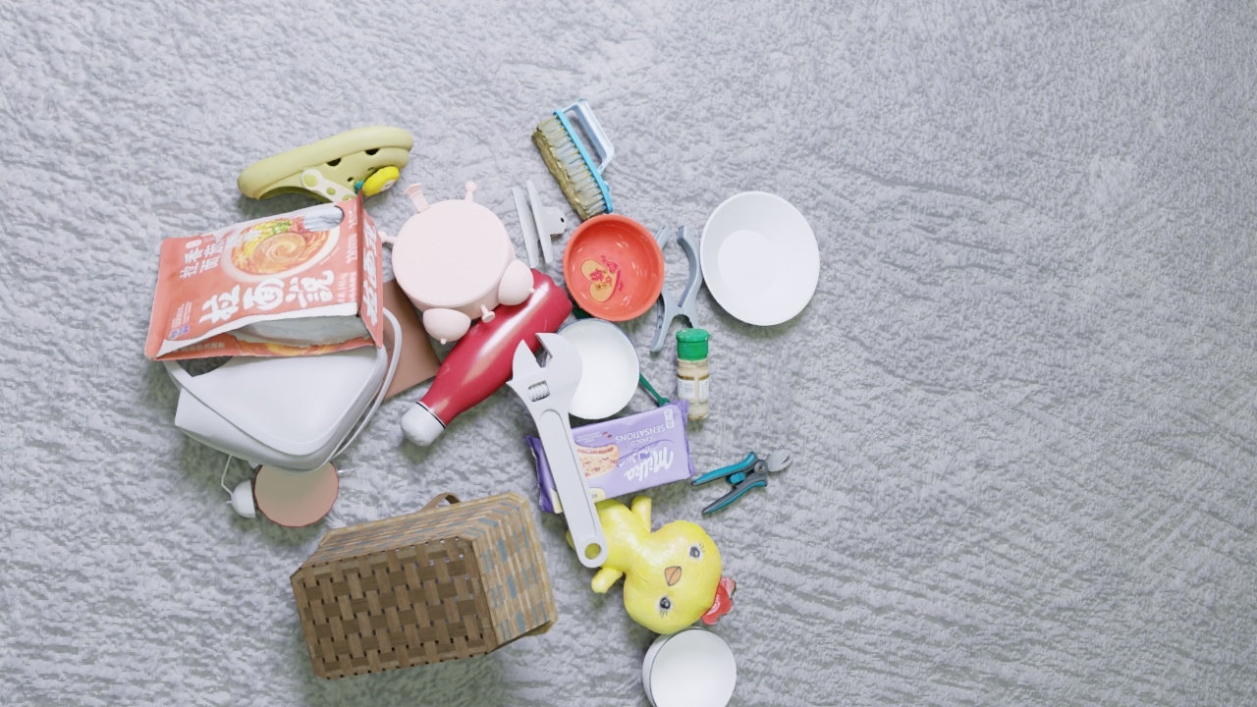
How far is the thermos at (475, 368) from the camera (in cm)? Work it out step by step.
Edges: (555, 283), (407, 438)
Real span across the line of sight ≈ 24.3 cm
Apparent span = sqrt((555 - 407)^2 + (438 - 283)^2) = 214 px
Focal length ≈ 900 px
Depth = focal length * real span / apparent span = 900 * 24.3 / 214 = 102.2 cm
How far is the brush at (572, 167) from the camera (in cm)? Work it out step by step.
Edges: (554, 111), (612, 212)
Real span across the line of sight ≈ 14.1 cm
Apparent span = sqrt((612 - 554)^2 + (212 - 111)^2) = 116 px
Depth = focal length * real span / apparent span = 900 * 14.1 / 116 = 109.4 cm
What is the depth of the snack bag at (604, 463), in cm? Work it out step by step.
Edges: (536, 476), (687, 440)
Real span across the line of sight ≈ 18.4 cm
Apparent span = sqrt((687 - 536)^2 + (476 - 440)^2) = 155 px
Depth = focal length * real span / apparent span = 900 * 18.4 / 155 = 106.8 cm
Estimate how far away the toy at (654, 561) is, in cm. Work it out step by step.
Edges: (590, 581), (734, 581)
Real span across the line of sight ≈ 17.0 cm
Apparent span = 734 - 590 = 144 px
Depth = focal length * real span / apparent span = 900 * 17.0 / 144 = 106.2 cm
